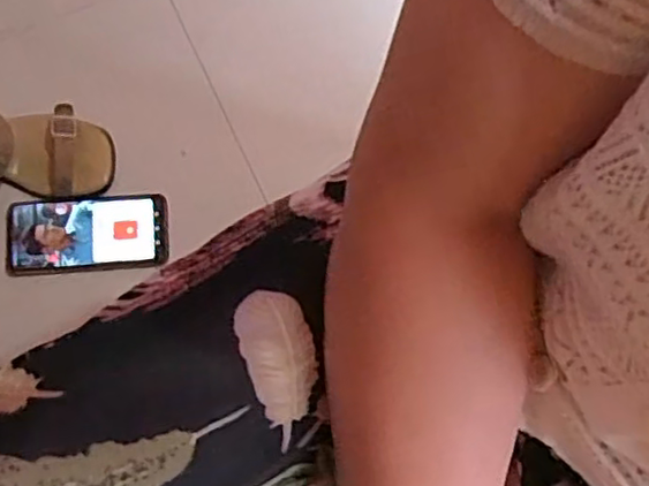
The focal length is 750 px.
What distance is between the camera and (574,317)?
270 mm

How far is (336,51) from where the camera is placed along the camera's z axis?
34.59 inches

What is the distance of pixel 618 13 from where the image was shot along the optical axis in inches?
6.78

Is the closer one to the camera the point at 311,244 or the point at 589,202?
the point at 589,202

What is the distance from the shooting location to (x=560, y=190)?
0.725ft

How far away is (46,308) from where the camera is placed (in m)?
0.755

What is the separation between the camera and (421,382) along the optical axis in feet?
0.984

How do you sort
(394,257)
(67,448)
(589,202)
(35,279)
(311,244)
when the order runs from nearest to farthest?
(589,202)
(67,448)
(394,257)
(311,244)
(35,279)

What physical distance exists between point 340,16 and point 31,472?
2.421ft

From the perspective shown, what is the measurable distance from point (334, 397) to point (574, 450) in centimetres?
10.3

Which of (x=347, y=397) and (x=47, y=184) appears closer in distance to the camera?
(x=347, y=397)

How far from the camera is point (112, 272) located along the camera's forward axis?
768 mm

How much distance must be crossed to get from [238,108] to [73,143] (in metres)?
0.181

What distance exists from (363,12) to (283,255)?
2.128ft

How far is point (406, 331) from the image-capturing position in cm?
29.9

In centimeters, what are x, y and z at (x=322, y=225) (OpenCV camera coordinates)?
(-0.1, -0.8, 33.2)

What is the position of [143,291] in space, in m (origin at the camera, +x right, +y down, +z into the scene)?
(-0.079, 0.021, 0.322)

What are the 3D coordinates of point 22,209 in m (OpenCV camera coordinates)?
(-0.319, -0.036, 0.774)

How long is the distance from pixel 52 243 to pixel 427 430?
574mm

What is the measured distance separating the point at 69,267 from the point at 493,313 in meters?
0.586

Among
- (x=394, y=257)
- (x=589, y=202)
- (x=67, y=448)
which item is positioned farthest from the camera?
(x=394, y=257)

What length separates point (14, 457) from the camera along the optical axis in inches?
10.16

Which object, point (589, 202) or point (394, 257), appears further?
point (394, 257)
